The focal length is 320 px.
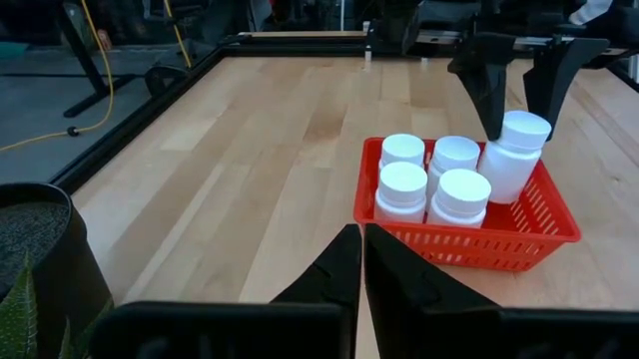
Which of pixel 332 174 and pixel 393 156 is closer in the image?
pixel 393 156

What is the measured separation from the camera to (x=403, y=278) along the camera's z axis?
0.219 ft

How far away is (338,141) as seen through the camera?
0.404 m

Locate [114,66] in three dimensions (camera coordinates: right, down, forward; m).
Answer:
(-1.824, -1.018, 2.802)

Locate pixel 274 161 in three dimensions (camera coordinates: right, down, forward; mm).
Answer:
(-57, -25, 380)

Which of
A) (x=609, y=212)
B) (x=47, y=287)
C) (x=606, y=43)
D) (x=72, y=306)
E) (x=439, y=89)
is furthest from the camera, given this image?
(x=439, y=89)

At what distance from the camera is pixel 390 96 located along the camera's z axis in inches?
19.23

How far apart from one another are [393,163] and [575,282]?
0.531ft

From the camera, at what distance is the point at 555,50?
247 millimetres

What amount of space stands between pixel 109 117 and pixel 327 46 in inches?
80.79

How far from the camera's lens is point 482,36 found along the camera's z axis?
0.767 feet

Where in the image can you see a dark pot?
(36, 260)

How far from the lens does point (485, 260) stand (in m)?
0.241

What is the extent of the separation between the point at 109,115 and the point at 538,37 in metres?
2.478

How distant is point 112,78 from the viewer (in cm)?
255.2

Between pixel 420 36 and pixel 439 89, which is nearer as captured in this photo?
pixel 420 36

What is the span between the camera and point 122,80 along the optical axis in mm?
2512

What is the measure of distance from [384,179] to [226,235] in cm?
15.4
